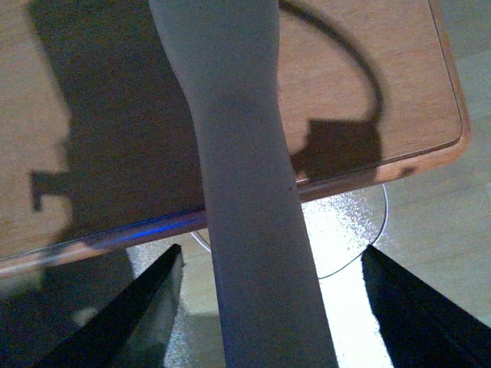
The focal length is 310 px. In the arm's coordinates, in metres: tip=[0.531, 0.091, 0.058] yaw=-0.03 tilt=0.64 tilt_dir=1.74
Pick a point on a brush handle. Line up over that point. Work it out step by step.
Brush handle: at (245, 192)
Spot straight below the gripper: (269, 256)
Offset right in the image ≈ -0.006 m
Offset up in the image ≈ 0.020 m
Image right, in the arm's axes = (cos(yaw), sin(yaw)) = (cos(-0.03), sin(-0.03)) = (1.000, -0.030)
Image up, in the arm's axes = (-sin(yaw), cos(yaw)) = (0.030, 1.000)
Move = offset right · image right + offset up · image up = -0.006 · (1.000, -0.030) + 0.020 · (0.030, 1.000) = (-0.005, 0.020) m
New position = tip + move = (0.531, 0.091) + (-0.005, 0.020) = (0.526, 0.111) m
Distance to move = √((-0.005)² + 0.020²) = 0.021 m
Lined up before the move (within 0.02 m)? 0.021 ≥ 0.02, so no
